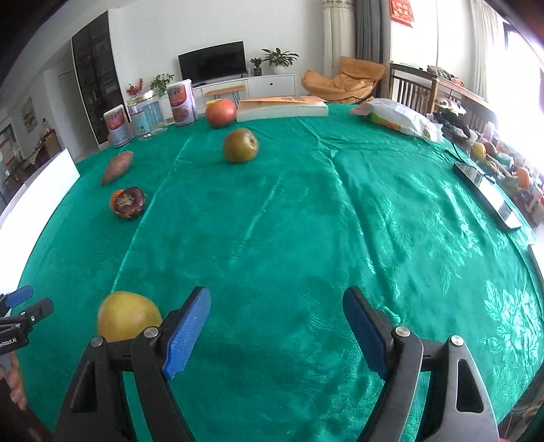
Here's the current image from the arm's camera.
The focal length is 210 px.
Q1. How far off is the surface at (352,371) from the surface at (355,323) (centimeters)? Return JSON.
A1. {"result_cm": 4.5}

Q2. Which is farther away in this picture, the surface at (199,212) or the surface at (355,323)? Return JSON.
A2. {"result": "surface at (199,212)"}

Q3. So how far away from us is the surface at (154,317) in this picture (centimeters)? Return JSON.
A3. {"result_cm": 11.2}

